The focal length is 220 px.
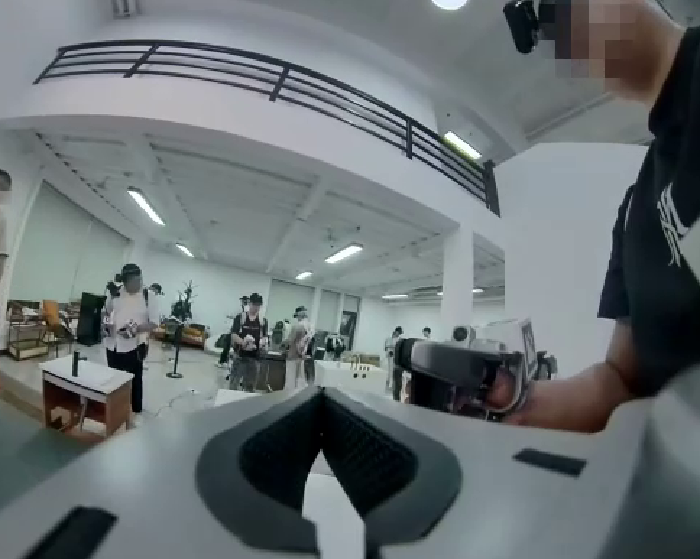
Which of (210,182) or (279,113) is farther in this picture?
(210,182)

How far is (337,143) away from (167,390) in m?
3.717

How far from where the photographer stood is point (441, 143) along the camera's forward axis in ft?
8.442

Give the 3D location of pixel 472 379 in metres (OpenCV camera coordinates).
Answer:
(0.097, 0.077, 0.155)

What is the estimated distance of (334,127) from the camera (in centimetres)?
164.9

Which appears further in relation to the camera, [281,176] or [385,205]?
[385,205]

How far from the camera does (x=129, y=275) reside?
4.712 feet

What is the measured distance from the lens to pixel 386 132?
2170 mm

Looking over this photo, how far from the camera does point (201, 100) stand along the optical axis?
117.7 centimetres

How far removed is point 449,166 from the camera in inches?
101.79

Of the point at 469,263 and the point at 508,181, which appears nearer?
the point at 469,263

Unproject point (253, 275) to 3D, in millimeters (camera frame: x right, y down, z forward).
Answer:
(-2306, -112, 4927)

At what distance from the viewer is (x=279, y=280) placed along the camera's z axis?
4.920 meters

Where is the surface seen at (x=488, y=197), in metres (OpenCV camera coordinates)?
(2.038, -1.190, 2.901)

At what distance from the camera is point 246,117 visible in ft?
4.334

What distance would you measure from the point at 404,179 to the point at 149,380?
4282mm

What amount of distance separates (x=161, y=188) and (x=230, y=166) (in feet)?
4.098

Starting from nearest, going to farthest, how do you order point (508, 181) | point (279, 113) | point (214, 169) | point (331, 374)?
point (279, 113)
point (214, 169)
point (508, 181)
point (331, 374)

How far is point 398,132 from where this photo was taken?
2230mm

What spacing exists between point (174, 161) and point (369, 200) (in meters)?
2.258

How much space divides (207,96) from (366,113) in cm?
159.3

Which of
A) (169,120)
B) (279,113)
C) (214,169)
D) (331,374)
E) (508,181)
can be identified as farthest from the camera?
(331,374)

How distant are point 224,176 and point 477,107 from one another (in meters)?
4.149
